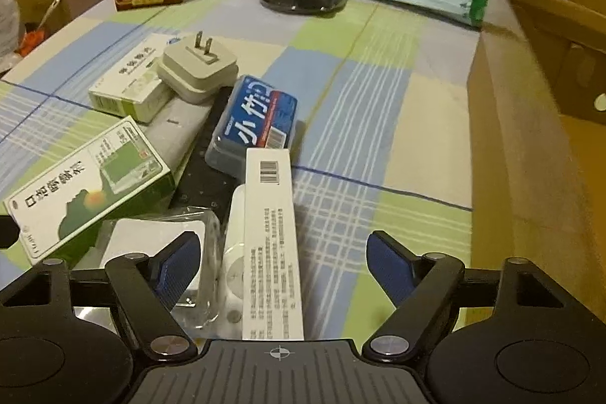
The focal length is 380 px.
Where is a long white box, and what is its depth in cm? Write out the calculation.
Pixel: (273, 242)
Edge pixels: (243, 244), (297, 244)
Apparent size = 297 - 243 = 54 px
Real size ≈ 2.6 cm
Depth = focal length * real size / apparent size = 380 * 2.6 / 54 = 18.3 cm
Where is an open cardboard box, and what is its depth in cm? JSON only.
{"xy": [556, 152], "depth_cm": 12.8}
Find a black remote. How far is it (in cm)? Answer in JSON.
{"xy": [205, 177], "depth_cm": 26.6}
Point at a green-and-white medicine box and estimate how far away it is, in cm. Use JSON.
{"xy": [90, 187], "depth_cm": 22.1}
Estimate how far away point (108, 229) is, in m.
0.202
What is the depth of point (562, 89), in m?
0.320
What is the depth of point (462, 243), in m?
0.236
